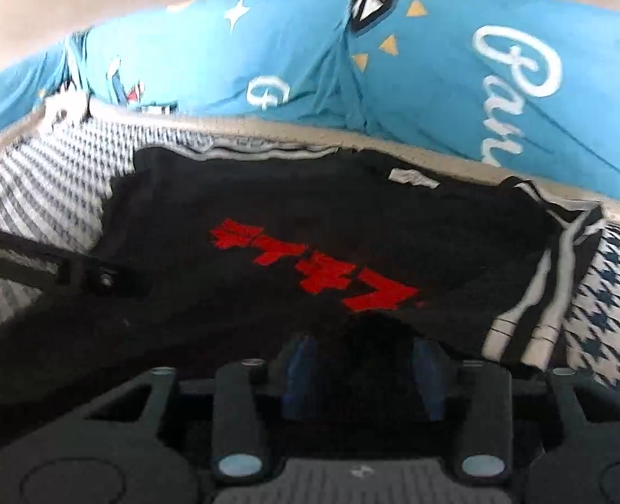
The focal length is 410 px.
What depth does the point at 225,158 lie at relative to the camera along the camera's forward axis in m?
0.425

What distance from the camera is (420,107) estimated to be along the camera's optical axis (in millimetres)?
371

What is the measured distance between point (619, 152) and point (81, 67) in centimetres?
93.7

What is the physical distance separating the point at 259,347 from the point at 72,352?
0.471 feet

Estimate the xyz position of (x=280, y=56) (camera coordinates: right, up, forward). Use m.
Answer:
(-0.040, 0.229, 0.450)

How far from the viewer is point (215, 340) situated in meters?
0.245

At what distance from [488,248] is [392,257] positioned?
64mm

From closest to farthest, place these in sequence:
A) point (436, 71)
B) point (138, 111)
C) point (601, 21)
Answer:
point (601, 21) < point (436, 71) < point (138, 111)

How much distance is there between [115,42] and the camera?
0.658 meters

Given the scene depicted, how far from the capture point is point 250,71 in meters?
0.483

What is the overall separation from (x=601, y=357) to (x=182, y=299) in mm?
270

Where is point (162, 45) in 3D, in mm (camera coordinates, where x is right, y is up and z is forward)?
(-249, 330, 581)

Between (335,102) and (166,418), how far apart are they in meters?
0.402

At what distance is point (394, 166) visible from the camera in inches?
13.75

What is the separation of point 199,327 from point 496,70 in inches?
12.53

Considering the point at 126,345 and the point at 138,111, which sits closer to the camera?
the point at 126,345

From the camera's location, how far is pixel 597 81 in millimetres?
262

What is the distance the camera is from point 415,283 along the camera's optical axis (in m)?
0.249

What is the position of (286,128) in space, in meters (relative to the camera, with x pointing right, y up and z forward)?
(-0.028, 0.140, 0.458)

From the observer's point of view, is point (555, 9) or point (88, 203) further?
point (88, 203)

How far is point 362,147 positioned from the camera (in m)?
0.396

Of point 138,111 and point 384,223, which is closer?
point 384,223

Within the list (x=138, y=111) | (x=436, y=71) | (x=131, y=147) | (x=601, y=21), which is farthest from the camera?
(x=138, y=111)
